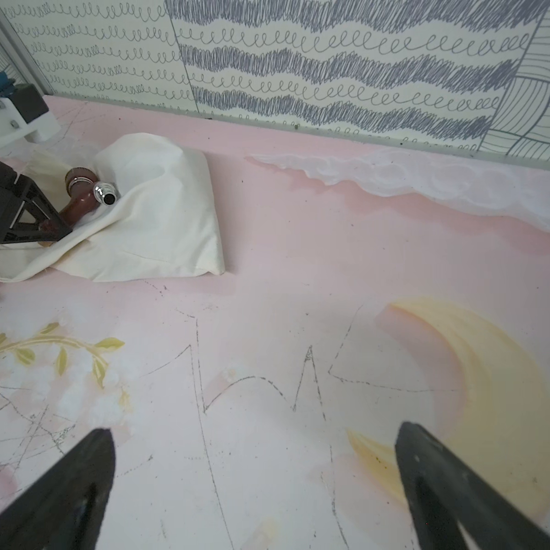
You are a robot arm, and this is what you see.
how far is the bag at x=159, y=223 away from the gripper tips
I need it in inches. 9.6 inches
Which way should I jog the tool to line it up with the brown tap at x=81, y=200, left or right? left
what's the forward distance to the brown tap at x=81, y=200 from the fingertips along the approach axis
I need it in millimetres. 300 millimetres
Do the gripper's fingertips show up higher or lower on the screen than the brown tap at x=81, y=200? lower
